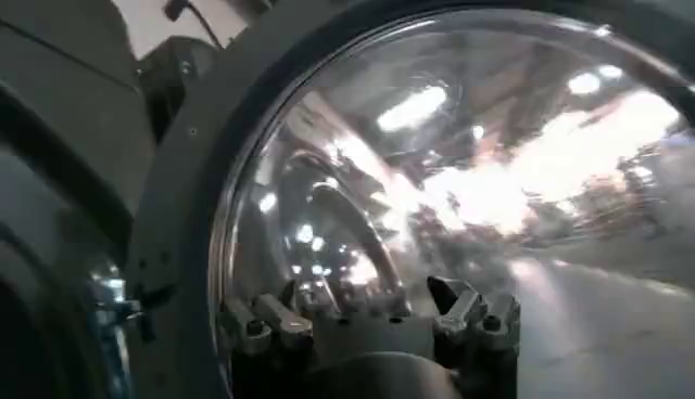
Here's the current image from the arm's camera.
How far is pixel <100, 31> from me, looking through this camera?
Answer:
410 mm.
Could you tell me how far apart pixel <189, 54> and pixel <173, 79> really are?
Answer:
49 mm.
Find the depth of pixel <189, 54>.
Answer:
543 mm.
What's the depth to pixel <173, 79>?
Answer:
526 mm.
